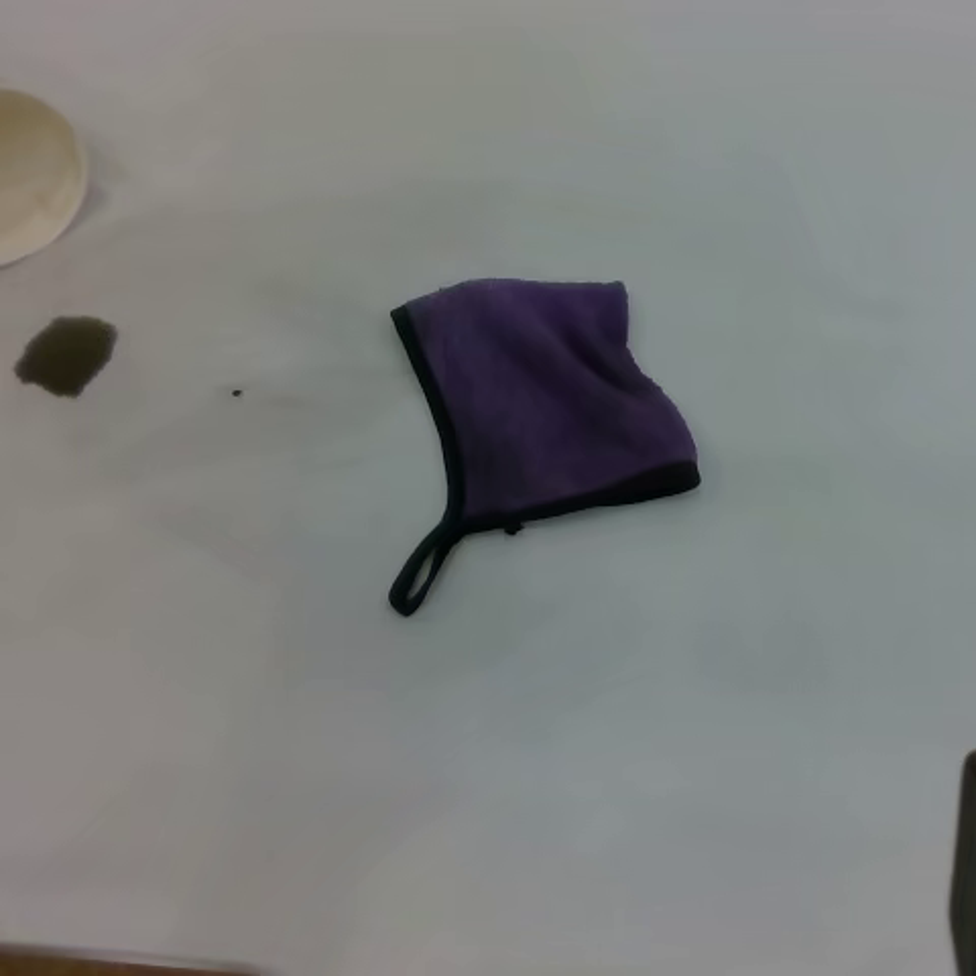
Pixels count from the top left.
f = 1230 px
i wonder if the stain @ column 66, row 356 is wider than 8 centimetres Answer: No.
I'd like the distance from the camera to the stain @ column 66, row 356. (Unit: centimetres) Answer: The stain @ column 66, row 356 has a depth from the camera of 57.3 centimetres.
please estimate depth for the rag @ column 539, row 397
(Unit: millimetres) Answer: Along the camera's viewing axis, the rag @ column 539, row 397 is 559 millimetres out.
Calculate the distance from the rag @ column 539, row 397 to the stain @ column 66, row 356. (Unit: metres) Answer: The actual distance between the rag @ column 539, row 397 and the stain @ column 66, row 356 is close to 0.219 metres.
